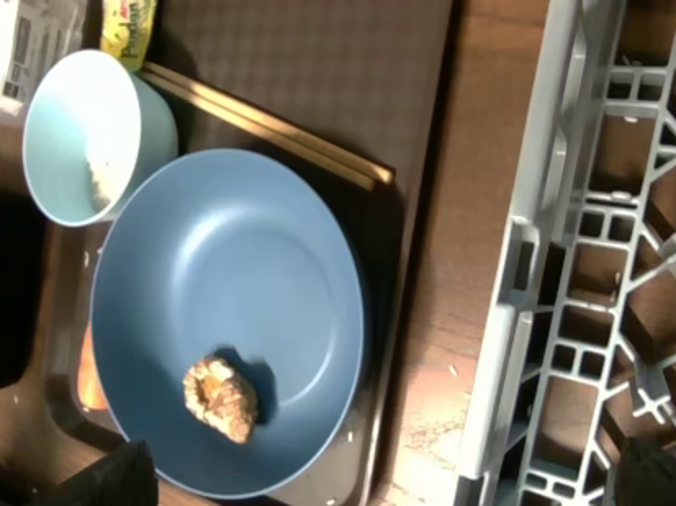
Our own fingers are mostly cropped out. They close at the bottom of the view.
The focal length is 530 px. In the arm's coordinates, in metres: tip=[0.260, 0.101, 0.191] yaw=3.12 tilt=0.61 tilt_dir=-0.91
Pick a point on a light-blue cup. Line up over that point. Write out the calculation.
Light-blue cup: at (99, 113)
Where the gripper would land: (521, 388)
Offset right in the image ~ -0.326 m
Offset up in the image ~ 0.175 m
Image right, in the arm's axes = (cos(yaw), sin(yaw)) = (cos(3.12), sin(3.12)) = (-1.000, 0.022)
Image up, in the arm's axes = (-sin(yaw), cos(yaw)) = (-0.022, -1.000)
Move = offset right * image right + offset up * image up = -0.326 * (-1.000, 0.022) + 0.175 * (-0.022, -1.000) = (0.322, -0.182) m
New position = tip + move = (0.260, 0.101) + (0.322, -0.182) = (0.582, -0.081) m
Distance to move = sqrt(0.322**2 + (-0.182)**2) = 0.370 m
Lined up before moving (within 0.02 m)? 0.370 >= 0.02, so no
